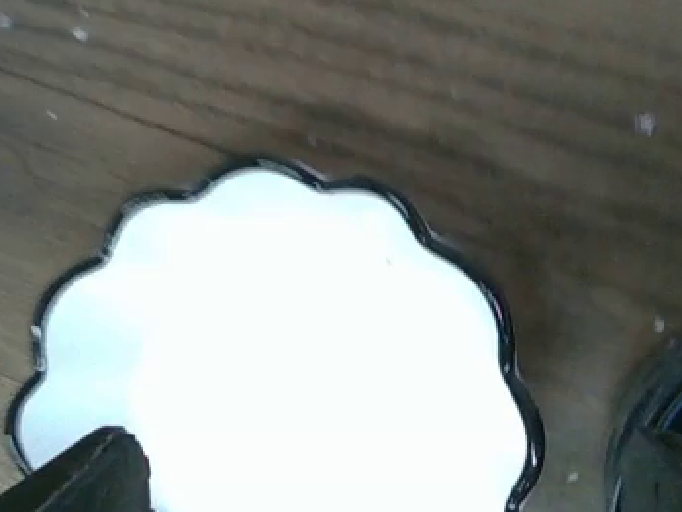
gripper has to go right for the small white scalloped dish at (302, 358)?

No.

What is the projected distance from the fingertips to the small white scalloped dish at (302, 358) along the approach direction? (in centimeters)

11.9 centimeters.

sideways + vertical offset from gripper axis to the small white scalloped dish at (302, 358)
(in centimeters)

2.5 centimeters left, 7.1 centimeters down.

